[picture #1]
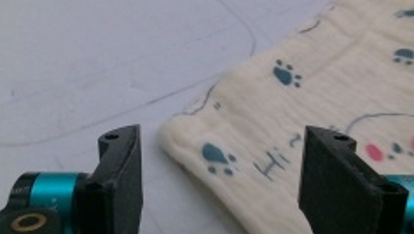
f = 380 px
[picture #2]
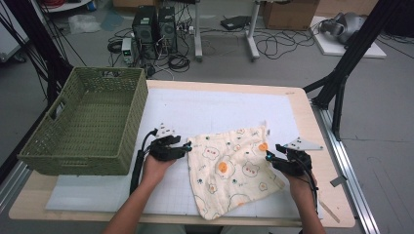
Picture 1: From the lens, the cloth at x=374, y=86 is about 0.20 metres away.
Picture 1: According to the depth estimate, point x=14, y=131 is 0.14 metres from the camera.
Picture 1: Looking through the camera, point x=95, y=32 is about 0.18 metres away.
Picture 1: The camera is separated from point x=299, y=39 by 0.21 metres.
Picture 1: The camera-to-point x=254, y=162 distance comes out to 0.15 metres.
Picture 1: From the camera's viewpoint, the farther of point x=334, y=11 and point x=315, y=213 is point x=334, y=11.
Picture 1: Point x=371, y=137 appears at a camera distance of 0.17 metres.
